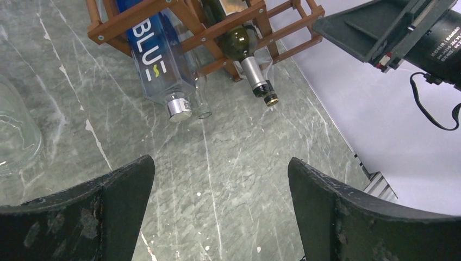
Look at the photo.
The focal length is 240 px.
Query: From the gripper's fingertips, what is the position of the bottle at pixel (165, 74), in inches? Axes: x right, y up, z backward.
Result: (-3.2, 3.7, -6.5)
